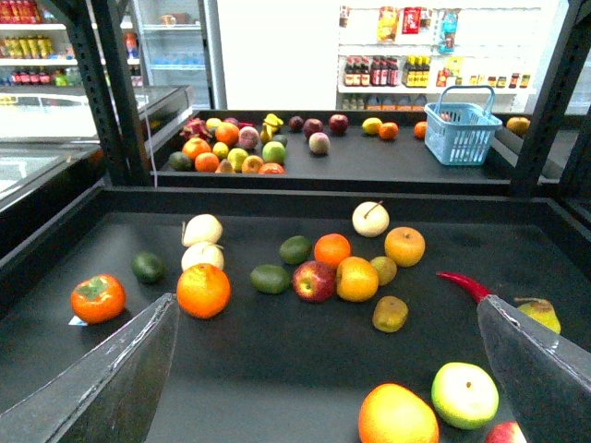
[INFO] farther from lens, the apple located at (313, 281) or the shelf located at (277, 369): apple
[INFO] the apple located at (313, 281) width (real) (inches): 3.2
[INFO] more distant: the small yellow fruit located at (383, 269) or the brownish fruit located at (391, 315): small yellow fruit
[INFO] depth reading for the orange-yellow fruit located at (355, 280) (inches): 26.9
